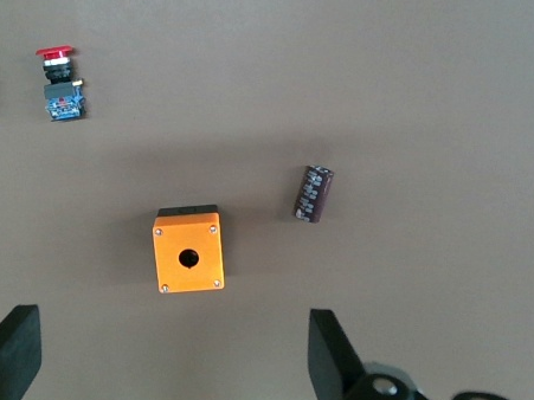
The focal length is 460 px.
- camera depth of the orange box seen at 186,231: 49 cm
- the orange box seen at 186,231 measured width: 7 cm
